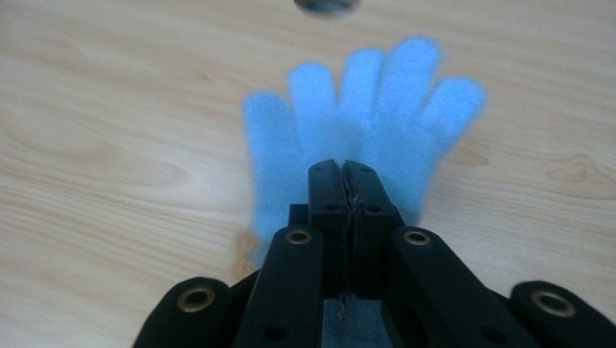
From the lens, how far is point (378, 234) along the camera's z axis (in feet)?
0.262

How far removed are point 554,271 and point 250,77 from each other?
0.193m

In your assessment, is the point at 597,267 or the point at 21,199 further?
the point at 21,199

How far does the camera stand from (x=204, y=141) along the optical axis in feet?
0.596

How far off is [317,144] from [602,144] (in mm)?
156

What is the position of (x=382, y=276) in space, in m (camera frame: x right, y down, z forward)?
(0.019, 0.026, 0.080)

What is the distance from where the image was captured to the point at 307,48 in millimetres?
216

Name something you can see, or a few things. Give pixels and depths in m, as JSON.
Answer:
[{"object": "glove", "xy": [363, 123], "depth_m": 0.170}]

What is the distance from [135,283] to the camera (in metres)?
0.145

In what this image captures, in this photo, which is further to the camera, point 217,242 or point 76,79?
point 76,79

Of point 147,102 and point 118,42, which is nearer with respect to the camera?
point 147,102

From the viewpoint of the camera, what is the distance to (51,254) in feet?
0.501

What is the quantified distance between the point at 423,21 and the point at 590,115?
119 millimetres

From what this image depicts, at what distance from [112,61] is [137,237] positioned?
134 mm

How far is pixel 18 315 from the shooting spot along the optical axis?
140 millimetres

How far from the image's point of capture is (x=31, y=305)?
14.2 centimetres

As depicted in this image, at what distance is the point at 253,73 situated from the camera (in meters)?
0.206

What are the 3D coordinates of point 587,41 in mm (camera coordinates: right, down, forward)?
(188, -89, 211)
